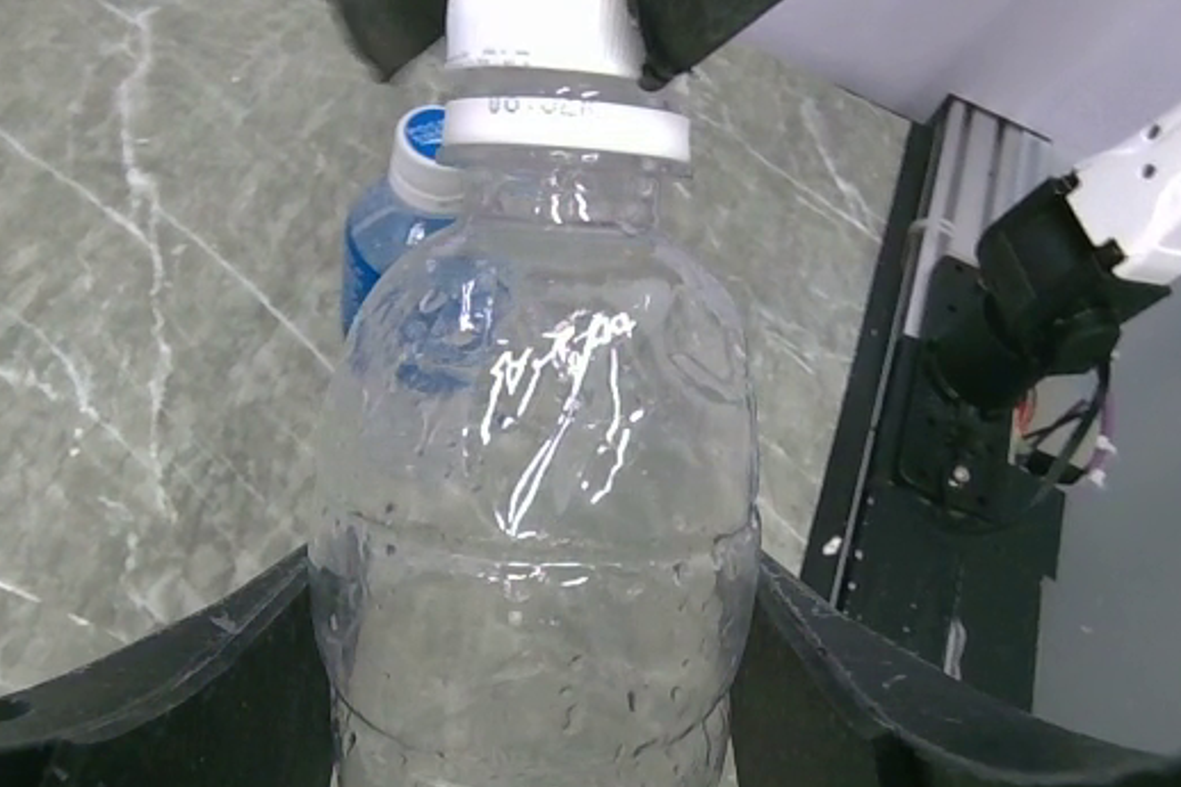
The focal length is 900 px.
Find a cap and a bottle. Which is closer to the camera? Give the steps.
Cap: pixel (432, 185), depth ≈ 29.7 cm
Bottle: pixel (532, 548), depth ≈ 9.6 cm
Depths: 9.6 < 29.7
Closer: bottle
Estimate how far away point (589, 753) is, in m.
0.107
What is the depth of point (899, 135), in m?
0.701
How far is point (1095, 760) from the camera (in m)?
0.061
